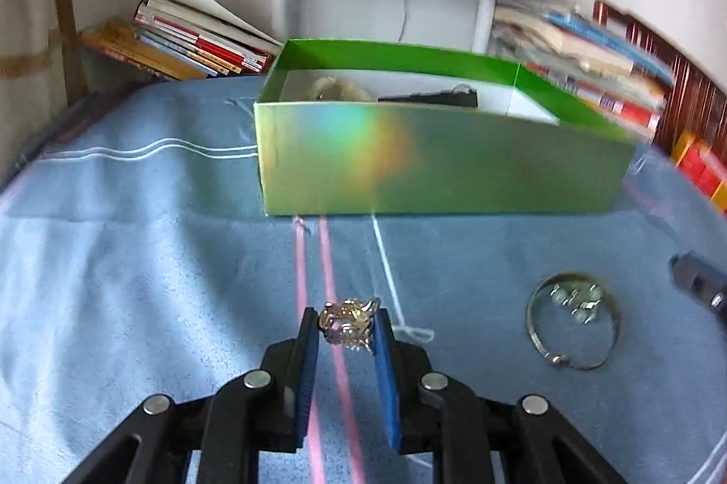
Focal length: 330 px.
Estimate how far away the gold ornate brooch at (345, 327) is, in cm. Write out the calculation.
Real size ≈ 1.7 cm
Edges: (344, 345), (349, 300)
Size in the image = √((349 − 344)² + (345 − 300)²) = 45 px
Depth = focal length × real size / size in the image = 330 × 1.7 / 45 = 12.5 cm
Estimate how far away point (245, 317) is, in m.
0.147
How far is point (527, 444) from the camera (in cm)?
5.0
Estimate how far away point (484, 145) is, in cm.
17.4
